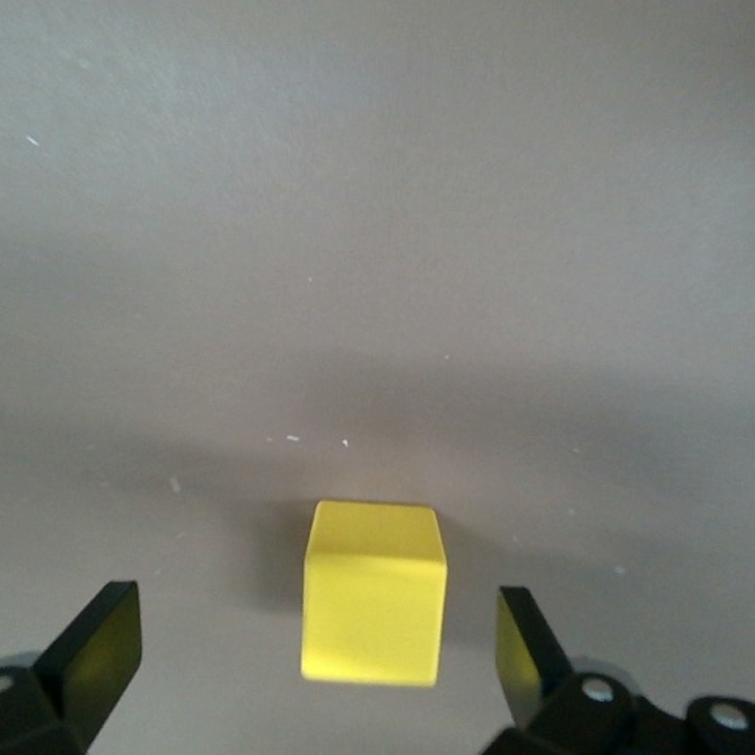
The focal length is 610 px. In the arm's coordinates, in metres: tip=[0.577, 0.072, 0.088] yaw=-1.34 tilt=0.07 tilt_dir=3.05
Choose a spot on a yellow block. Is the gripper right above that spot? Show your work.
Yellow block: pixel (375, 592)
Spot straight below the gripper: (340, 484)
Gap right in the picture: about 0.014 m
Gap up in the picture: about -0.021 m
Picture right, in the arm's axes = (cos(yaw), sin(yaw)) = (cos(-1.34), sin(-1.34)) = (0.229, -0.973)
Picture up, in the arm's axes = (-sin(yaw), cos(yaw)) = (0.973, 0.229)
Move = gap right * picture right + gap up * picture up = 0.014 * (0.229, -0.973) + (-0.021) * (0.973, 0.229) = (-0.017, -0.018) m
New position = tip + move = (0.577, 0.072) + (-0.017, -0.018) = (0.560, 0.054) m
Distance to move = sqrt((-0.017)^2 + (-0.018)^2) = 0.025 m
Lined up (within 0.02 m)? 0.025 >= 0.02, so no
